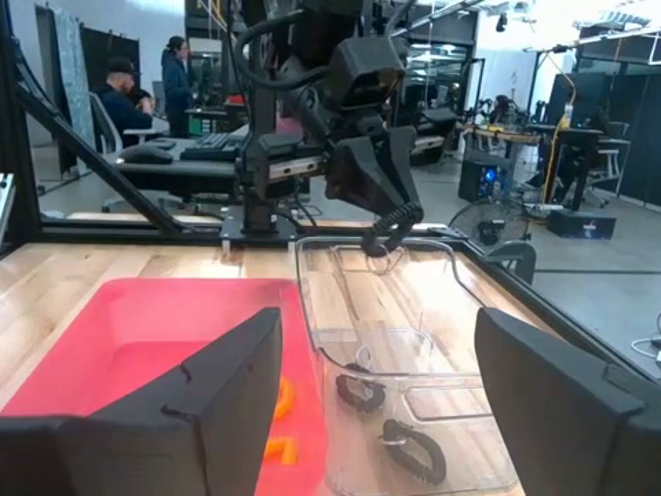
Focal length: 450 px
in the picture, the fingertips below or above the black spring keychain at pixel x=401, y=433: Above.
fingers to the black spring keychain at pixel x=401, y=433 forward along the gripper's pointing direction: 7 inches.
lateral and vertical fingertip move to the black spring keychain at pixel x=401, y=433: 2 inches to the right; 8 inches down.
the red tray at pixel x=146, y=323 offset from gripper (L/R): 8 inches to the left.
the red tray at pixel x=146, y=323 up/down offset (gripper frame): 7 inches down.
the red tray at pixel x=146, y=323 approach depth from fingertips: 12 inches.
